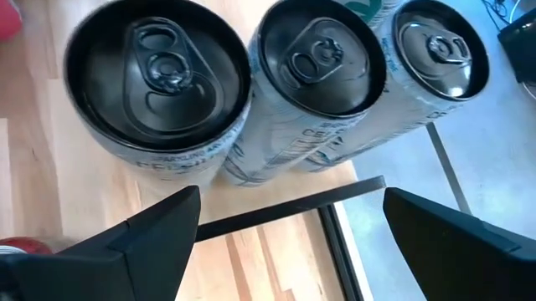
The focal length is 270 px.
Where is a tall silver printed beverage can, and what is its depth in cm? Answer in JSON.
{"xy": [432, 46], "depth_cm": 12.2}
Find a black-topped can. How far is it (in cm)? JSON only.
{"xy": [159, 73], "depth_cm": 8.2}
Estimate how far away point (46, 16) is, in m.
0.372
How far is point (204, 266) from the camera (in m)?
0.342
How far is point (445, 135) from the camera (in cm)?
170.4
